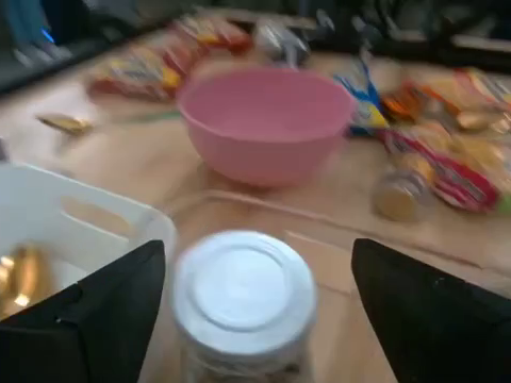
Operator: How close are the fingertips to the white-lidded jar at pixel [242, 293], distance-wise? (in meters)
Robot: 0.015 m
